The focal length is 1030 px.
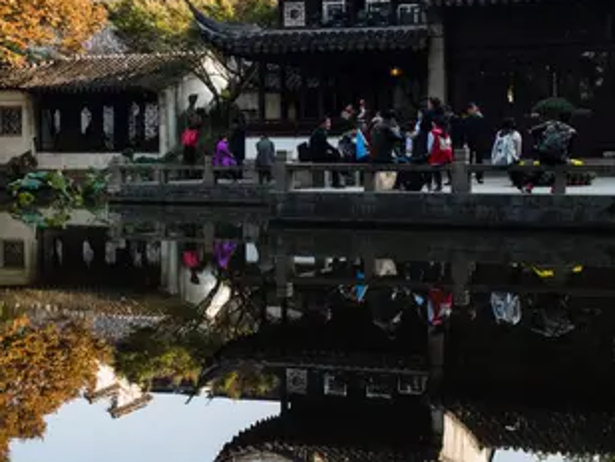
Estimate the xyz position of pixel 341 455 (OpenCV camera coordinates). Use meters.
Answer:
(0.17, 1.13, 5.24)

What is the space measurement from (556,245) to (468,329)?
6.40 m

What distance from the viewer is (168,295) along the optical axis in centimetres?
1073

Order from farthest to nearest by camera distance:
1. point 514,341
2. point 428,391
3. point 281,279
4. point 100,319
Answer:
1. point 281,279
2. point 100,319
3. point 514,341
4. point 428,391

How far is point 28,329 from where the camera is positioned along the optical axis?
28.7 feet

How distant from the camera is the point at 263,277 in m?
11.6

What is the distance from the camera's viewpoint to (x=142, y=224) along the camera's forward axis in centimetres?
1950

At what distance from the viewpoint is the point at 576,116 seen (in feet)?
69.7

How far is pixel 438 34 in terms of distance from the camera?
22341mm

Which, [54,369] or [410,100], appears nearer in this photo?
[54,369]

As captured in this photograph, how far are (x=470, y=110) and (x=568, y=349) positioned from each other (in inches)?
438

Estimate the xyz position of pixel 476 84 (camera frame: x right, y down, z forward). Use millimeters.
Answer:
(3699, -3196, 22318)

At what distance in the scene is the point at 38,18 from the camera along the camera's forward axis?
98.2 ft

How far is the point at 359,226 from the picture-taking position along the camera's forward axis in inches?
673

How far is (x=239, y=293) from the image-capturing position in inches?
416

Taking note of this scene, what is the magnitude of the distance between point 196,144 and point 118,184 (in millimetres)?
3097

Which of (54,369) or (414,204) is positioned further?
(414,204)

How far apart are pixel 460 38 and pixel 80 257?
11.3 meters

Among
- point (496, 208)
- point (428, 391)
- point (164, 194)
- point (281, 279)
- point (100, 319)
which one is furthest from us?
point (164, 194)

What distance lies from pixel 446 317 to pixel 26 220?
14330 millimetres

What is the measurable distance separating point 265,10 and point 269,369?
2478 cm

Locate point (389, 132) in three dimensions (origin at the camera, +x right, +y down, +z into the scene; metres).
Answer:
(1.41, -1.69, 17.65)

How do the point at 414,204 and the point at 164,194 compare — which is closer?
the point at 414,204
